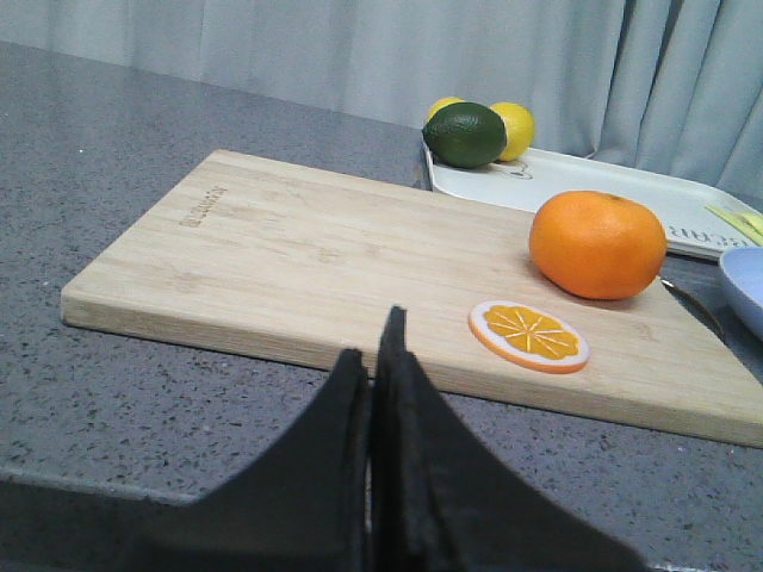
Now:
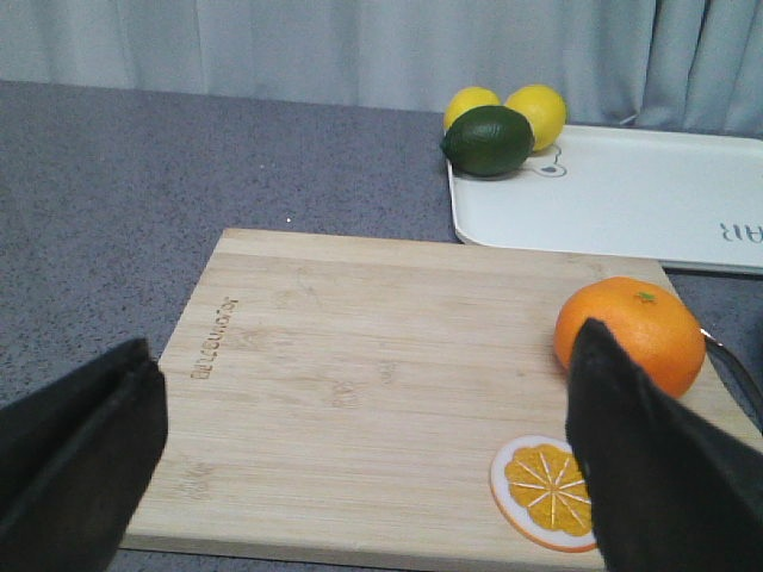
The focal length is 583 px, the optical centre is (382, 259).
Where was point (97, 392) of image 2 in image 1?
on the gripper
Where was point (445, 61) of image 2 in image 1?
[427, 82]
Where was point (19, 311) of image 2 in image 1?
[2, 173]
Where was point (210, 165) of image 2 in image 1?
[200, 121]
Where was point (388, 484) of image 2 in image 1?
[372, 312]
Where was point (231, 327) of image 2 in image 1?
[221, 203]
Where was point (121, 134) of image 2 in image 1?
[114, 90]
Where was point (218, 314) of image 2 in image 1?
[208, 194]
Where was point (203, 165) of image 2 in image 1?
[193, 120]
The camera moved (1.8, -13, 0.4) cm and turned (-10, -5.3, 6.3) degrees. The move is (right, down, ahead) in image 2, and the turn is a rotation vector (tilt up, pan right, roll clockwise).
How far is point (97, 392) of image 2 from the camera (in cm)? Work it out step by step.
Match in image 1: it moves with the camera, so can't triangulate
Estimated depth ≈ 8.2 cm
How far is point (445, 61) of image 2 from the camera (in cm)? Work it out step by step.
Match in image 1: (427, 82)
Lens distortion: small
Corrected for the turn = (427, 82) rotated by (10, 5.3, -6.3) degrees = (460, -47)
Disparity in y = -47 − 61 = -108 px
Pixels from centre = -47 − 259 = -306 px
Depth = (focal length × move down − pixels from centre × move ahead) / disparity = (583 × (-13) − (-306) × 0.4) / (-108) = (-7579 − (-122.4)) / (-108) = -7456.6 / (-108) = 69.0 cm
